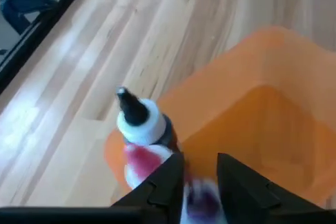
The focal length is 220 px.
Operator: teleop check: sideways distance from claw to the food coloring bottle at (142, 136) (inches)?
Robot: 1.3 inches to the left.
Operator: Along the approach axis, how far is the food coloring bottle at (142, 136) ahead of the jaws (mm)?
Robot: About 24 millimeters.
